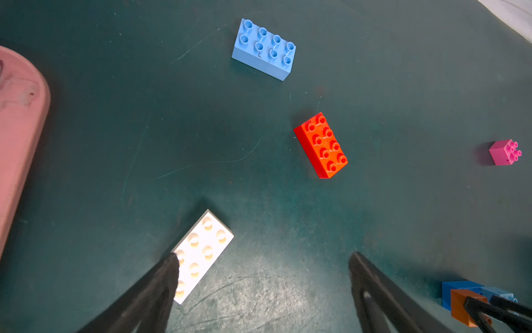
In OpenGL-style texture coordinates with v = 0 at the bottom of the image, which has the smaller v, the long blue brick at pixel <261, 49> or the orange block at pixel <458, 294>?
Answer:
The orange block.
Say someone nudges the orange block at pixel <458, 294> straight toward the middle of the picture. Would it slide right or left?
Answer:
Left.
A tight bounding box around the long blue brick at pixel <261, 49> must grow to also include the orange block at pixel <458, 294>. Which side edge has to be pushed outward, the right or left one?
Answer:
Right.
